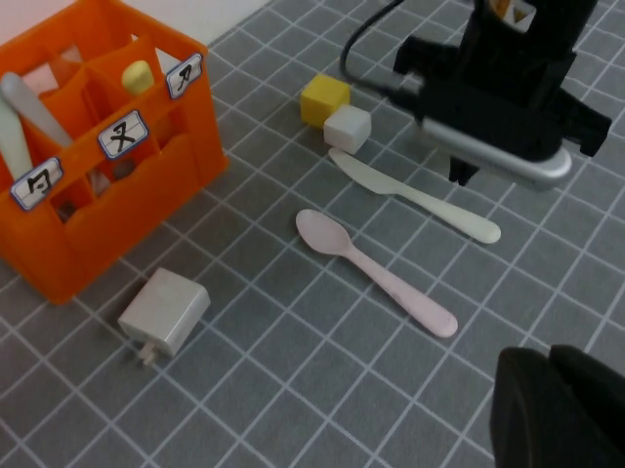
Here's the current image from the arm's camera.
[request] Quick one: depth of pixel <136, 238> (cm)? A rough figure will do.
[reply] 51 cm
[request] How far off is the white cube at <347, 128> from whoever took this picture (cm)? A rough figure will do.
[reply] 56 cm
[request] Camera distance of pixel <34, 113> (cm)? A rough figure will do.
[reply] 43 cm
[request] between pixel <336, 404> and pixel <499, 24> which is further from camera
[reply] pixel <336, 404>
